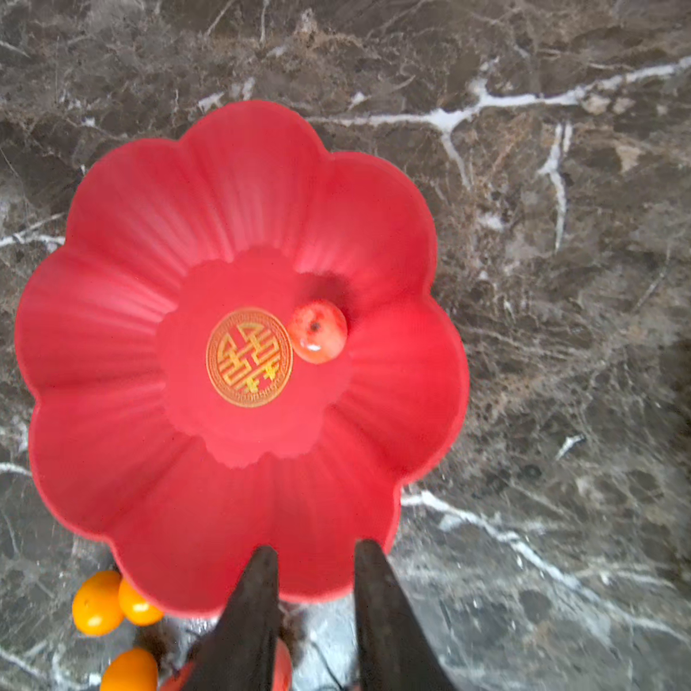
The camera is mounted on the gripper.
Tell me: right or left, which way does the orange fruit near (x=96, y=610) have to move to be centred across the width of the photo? Right.
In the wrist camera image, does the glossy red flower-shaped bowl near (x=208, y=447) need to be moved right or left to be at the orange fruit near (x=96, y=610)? Left.
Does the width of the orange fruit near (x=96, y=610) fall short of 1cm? No.
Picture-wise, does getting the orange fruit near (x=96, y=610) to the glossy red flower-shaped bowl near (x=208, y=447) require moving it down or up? Up.
